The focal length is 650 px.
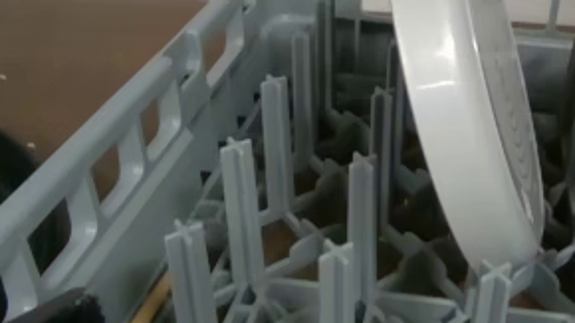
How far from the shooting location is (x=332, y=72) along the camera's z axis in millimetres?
437

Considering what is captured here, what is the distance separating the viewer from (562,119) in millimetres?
397

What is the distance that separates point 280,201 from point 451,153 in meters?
0.16

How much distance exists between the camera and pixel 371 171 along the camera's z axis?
25.8 centimetres

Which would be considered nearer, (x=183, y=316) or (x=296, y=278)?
(x=183, y=316)

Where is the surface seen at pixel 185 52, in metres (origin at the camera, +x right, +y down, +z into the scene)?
(-0.052, -0.058, 0.350)

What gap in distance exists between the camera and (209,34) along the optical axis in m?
0.36

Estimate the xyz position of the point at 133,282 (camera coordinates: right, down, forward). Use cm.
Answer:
(-6.5, 5.2, 30.7)

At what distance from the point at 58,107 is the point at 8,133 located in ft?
0.13

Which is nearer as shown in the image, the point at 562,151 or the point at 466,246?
the point at 466,246

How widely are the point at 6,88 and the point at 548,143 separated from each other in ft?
1.33

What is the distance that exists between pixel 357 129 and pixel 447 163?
0.649 ft

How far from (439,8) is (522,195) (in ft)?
0.25

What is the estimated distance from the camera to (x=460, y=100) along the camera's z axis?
208 millimetres

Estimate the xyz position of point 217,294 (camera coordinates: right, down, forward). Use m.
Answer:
(-0.030, 0.060, 0.312)

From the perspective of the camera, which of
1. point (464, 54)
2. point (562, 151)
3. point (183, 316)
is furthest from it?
point (562, 151)

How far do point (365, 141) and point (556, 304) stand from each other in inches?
6.07

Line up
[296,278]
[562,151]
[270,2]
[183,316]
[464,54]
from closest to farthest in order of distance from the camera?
[464,54] < [183,316] < [296,278] < [562,151] < [270,2]

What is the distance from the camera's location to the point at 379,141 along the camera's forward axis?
31.9cm

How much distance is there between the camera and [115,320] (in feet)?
0.97

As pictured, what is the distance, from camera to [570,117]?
0.38 m

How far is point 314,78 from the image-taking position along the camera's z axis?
0.40m

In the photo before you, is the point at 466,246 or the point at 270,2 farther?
the point at 270,2
